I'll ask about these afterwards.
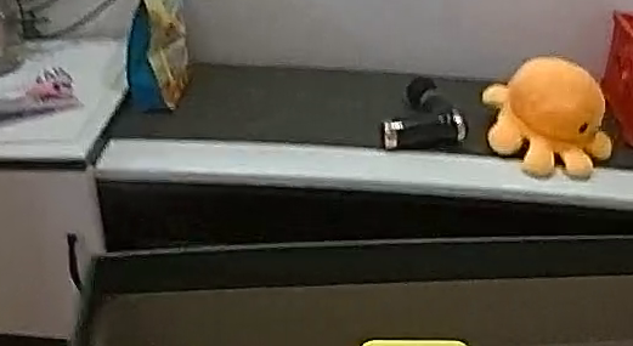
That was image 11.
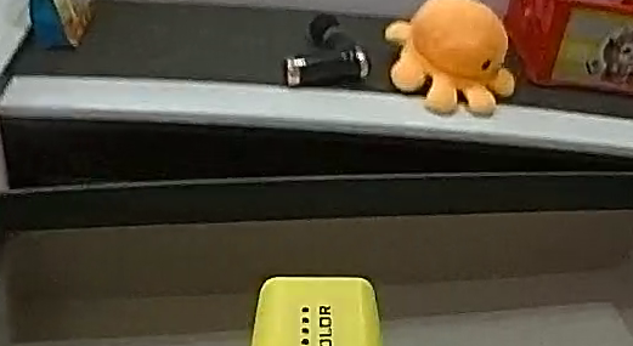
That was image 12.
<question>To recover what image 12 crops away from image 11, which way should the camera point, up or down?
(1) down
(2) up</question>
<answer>(2) up</answer>
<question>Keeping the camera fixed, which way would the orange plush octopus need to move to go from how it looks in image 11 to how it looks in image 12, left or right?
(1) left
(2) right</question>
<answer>(1) left</answer>
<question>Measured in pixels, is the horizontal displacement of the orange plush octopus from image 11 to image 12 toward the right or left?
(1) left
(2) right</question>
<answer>(1) left</answer>
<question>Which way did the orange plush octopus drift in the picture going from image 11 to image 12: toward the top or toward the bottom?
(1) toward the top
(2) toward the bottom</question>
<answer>(1) toward the top</answer>
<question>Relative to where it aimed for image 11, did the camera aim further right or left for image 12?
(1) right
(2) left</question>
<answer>(1) right</answer>
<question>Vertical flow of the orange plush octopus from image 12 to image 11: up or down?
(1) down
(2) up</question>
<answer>(1) down</answer>
